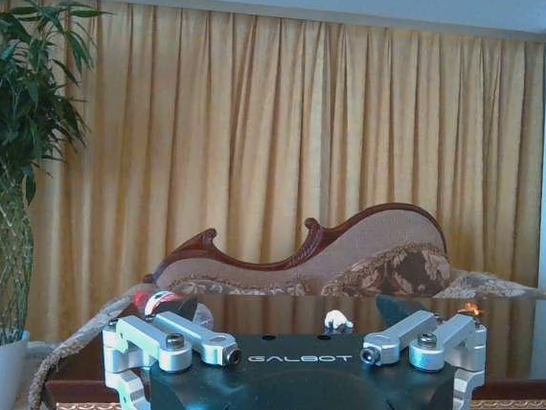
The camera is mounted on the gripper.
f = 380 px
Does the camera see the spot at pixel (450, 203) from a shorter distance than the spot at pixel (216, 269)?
No.
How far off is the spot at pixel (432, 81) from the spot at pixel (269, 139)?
Looks like 130 centimetres.
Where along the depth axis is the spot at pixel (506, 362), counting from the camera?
56 centimetres or so.
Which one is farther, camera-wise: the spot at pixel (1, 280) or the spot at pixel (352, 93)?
The farther one is the spot at pixel (352, 93).
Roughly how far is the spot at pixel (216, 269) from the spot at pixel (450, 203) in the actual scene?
Somewhere around 186 centimetres.
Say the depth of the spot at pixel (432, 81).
Roughly 281 centimetres from the viewpoint.
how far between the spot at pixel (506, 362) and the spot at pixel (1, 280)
roughly 207 centimetres
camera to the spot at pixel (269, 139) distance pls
Depth: 264 centimetres.
